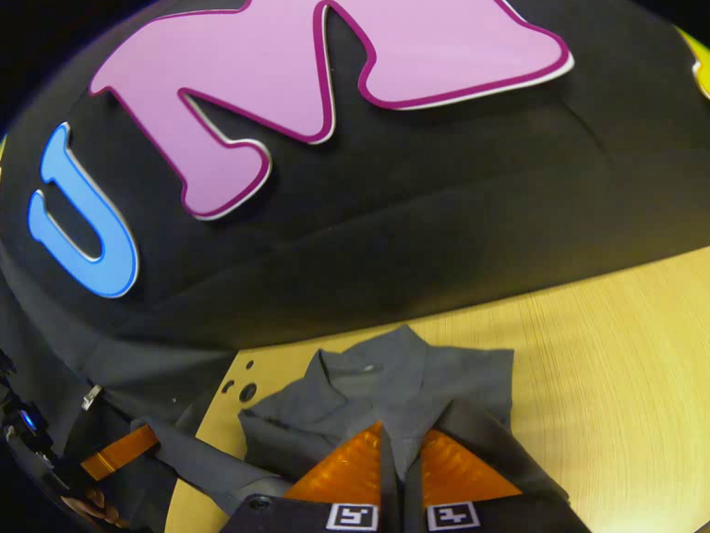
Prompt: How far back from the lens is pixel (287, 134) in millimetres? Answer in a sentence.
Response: Pixel (287, 134) is at a depth of 233 millimetres.

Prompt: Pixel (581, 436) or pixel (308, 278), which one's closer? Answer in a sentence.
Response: Of pixel (308, 278) and pixel (581, 436), the lower depth value goes to pixel (581, 436).

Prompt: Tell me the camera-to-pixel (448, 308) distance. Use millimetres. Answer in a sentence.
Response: The estimated depth of pixel (448, 308) from the camera is 434 millimetres.

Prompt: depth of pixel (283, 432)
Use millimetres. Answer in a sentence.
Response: The camera sees pixel (283, 432) at a depth of 370 millimetres.

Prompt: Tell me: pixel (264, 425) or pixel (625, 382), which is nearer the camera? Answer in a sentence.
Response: Out of pixel (264, 425) and pixel (625, 382), closest to the camera is pixel (625, 382).

